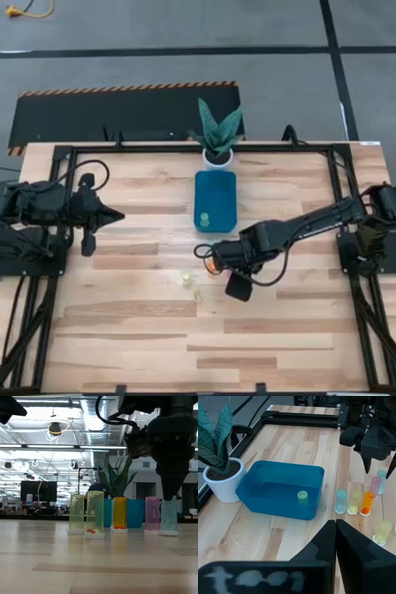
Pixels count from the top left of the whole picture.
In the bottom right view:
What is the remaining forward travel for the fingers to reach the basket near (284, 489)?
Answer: approximately 14.1 inches
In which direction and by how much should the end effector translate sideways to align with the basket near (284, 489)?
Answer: 4.3 inches to the left
